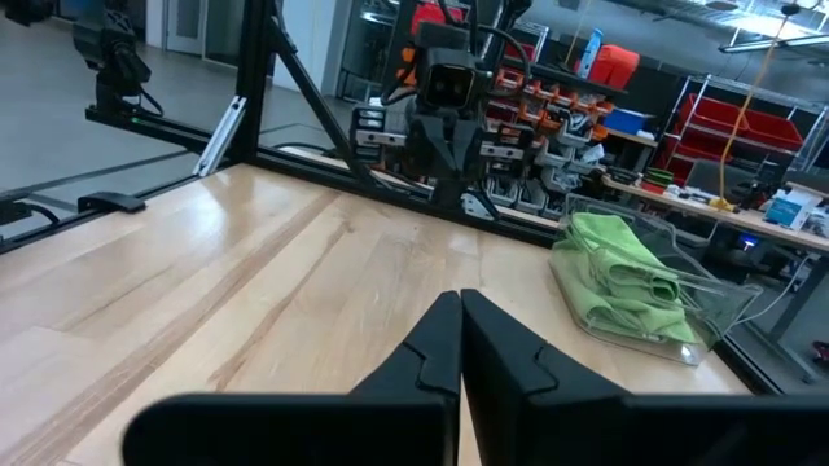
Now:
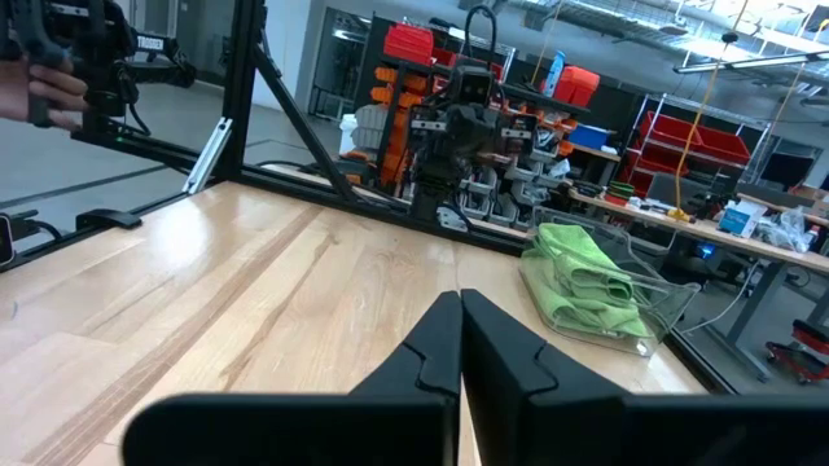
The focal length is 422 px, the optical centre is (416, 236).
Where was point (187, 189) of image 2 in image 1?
[197, 172]
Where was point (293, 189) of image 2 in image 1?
[309, 173]
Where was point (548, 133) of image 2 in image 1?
[582, 117]
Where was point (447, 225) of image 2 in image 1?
[472, 213]
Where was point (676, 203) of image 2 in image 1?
[719, 192]
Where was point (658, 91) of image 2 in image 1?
[702, 72]
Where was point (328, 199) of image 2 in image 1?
[346, 184]
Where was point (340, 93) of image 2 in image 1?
[367, 77]
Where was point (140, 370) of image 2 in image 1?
[121, 373]
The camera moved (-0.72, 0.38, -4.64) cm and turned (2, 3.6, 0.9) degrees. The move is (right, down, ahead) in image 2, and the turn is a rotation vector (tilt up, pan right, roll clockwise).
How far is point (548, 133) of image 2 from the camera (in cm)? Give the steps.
In image 1: (582, 117)
Lens distortion: small
Corrected for the turn = (582, 117) rotated by (-2, -3.6, -0.9) degrees = (549, 133)
Parallax in x = 549 - 548 = 1 px, too small to triangulate
Estimated depth ≈ 228.1 cm
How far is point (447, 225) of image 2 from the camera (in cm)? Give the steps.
In image 1: (472, 213)
Lens distortion: small
Corrected for the turn = (472, 213) rotated by (-2, -3.6, -0.9) degrees = (445, 227)
Parallax in x = 445 - 447 = -2 px, too small to triangulate
Estimated depth ≈ 77.8 cm
